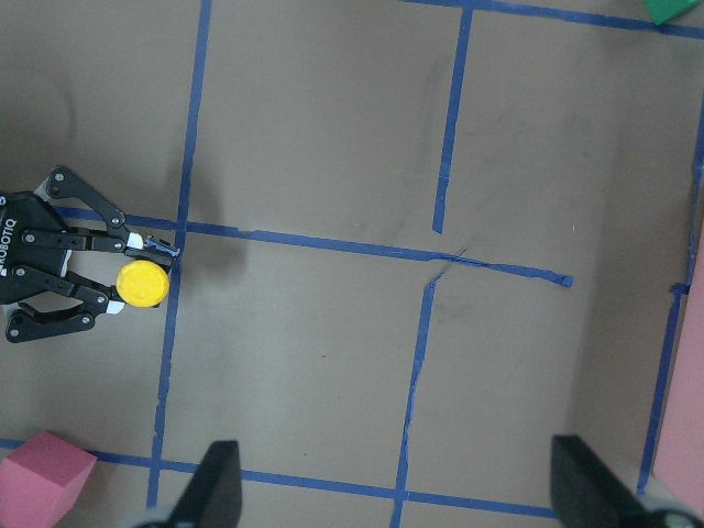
Guess how far the cap at (142, 284) is from the lens. Report lengths in m. Answer in JSON.
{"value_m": 0.384}
In this picture, how far from the camera is pixel (593, 292) in m? Answer in JSON.
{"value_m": 0.487}
Distance of pixel (648, 326) from camera < 1 m? Answer in JSON.
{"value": true}
Please report the distance between the lens and pixel (578, 266). Report lengths in m. Answer in JSON.
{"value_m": 0.486}
